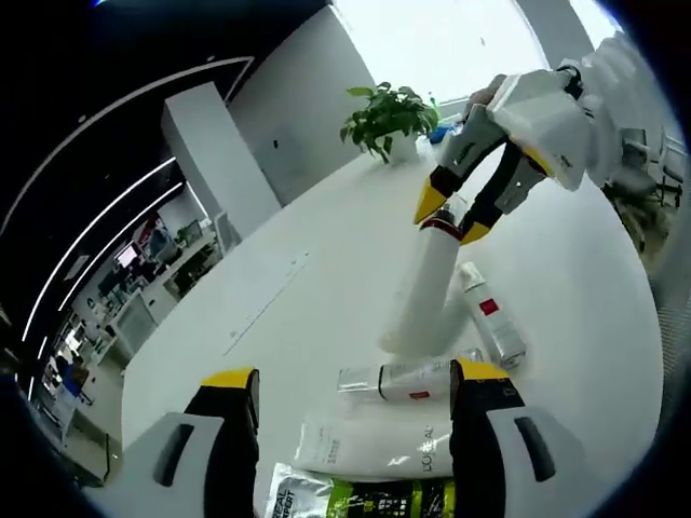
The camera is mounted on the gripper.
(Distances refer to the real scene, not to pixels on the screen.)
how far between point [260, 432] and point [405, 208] My estimate is 18 inches.
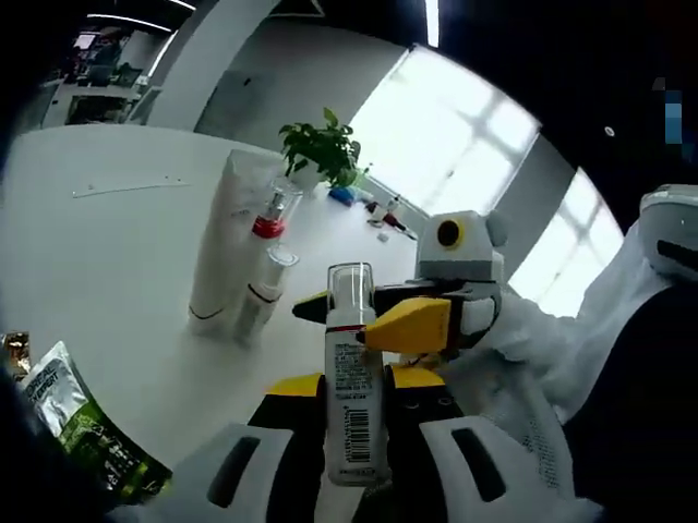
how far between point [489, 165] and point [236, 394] My estimate is 106 inches.
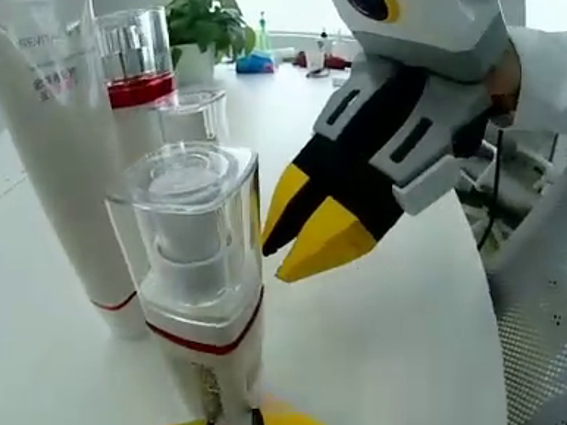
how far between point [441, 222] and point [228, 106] My estimate is 18 inches.
